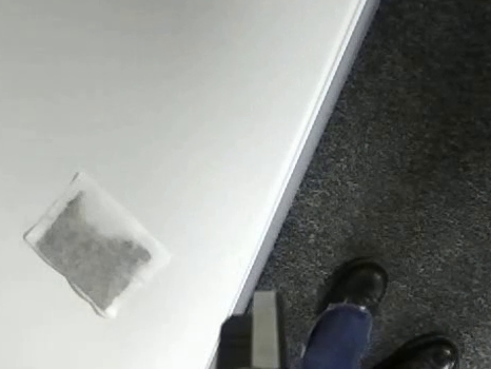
Operator: Would you mind estimating how wide the teabag is? Measure in inches.
Robot: 3.0 inches
